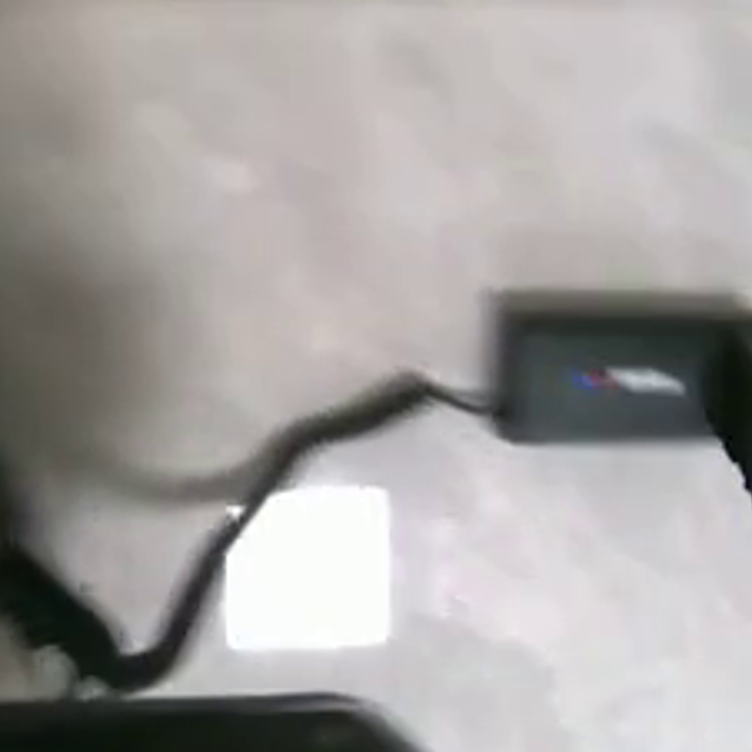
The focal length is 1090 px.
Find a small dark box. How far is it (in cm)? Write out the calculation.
Pixel: (607, 354)
Opposite edges: (628, 294), (628, 440)
Size in the image = 440 − 294 = 146 px
Real size ≈ 10.9 cm
Depth = focal length × real size / size in the image = 1090 × 10.9 / 146 = 81.4 cm
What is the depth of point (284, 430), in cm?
81.8
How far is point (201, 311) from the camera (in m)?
0.796
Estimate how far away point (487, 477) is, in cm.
83.0
